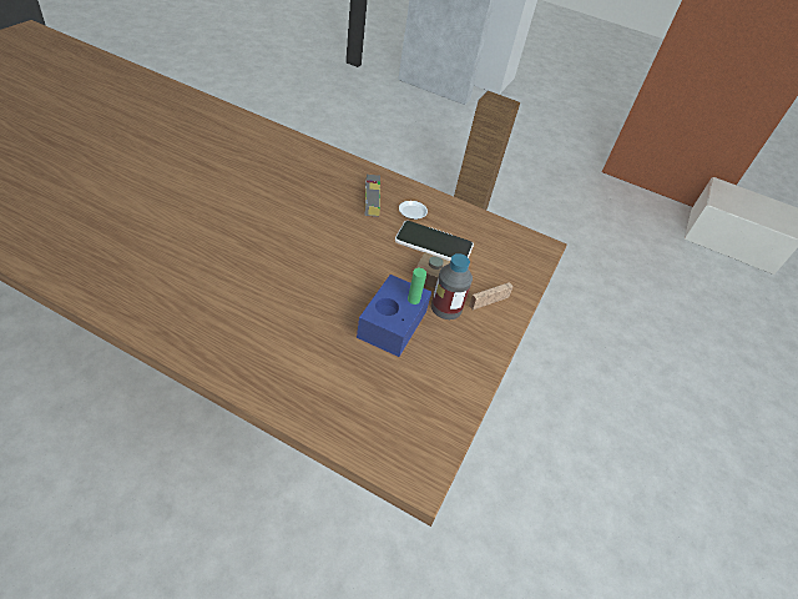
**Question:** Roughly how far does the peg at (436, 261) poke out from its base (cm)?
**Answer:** About 0.8 cm.

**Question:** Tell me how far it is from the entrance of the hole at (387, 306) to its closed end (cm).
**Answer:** About 1.6 cm.

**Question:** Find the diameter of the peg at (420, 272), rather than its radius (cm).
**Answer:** About 2.0 cm.

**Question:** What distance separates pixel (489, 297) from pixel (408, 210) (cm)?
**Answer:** About 27.6 cm.

